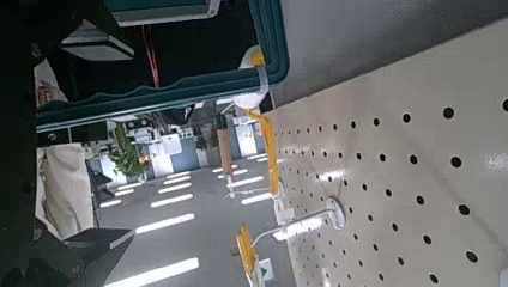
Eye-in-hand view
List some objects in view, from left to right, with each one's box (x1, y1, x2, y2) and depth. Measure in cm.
1. metal pegboard hook: [231, 196, 346, 256]; 28.6 cm
2. yellow handled tool: [236, 222, 255, 275]; 42.4 cm
3. white pegboard: [270, 20, 508, 287]; 17.4 cm

